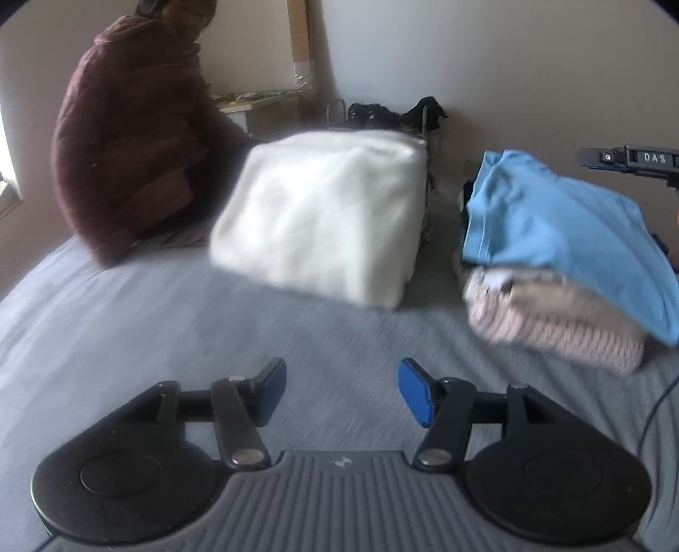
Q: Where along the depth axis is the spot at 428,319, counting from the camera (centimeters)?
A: around 37.1 cm
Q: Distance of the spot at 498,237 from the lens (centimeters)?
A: around 25.8 cm
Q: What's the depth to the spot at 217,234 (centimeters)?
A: around 44.4 cm
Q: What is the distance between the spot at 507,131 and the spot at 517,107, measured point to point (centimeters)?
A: around 13.2 cm
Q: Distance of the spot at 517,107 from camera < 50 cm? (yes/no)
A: no
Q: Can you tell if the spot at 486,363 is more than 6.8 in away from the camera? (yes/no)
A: yes
